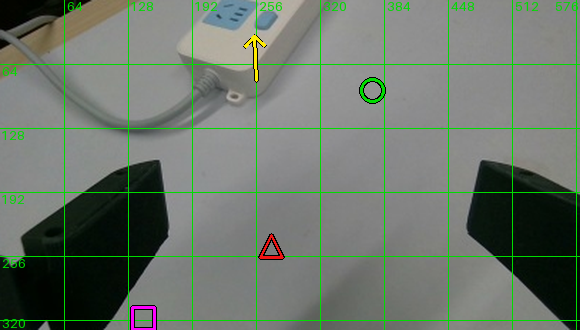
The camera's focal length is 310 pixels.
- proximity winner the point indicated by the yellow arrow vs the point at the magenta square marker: the point at the magenta square marker
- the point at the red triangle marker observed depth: 17.4 centimetres
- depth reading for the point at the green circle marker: 21.7 centimetres
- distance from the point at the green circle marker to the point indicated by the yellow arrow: 9.3 centimetres
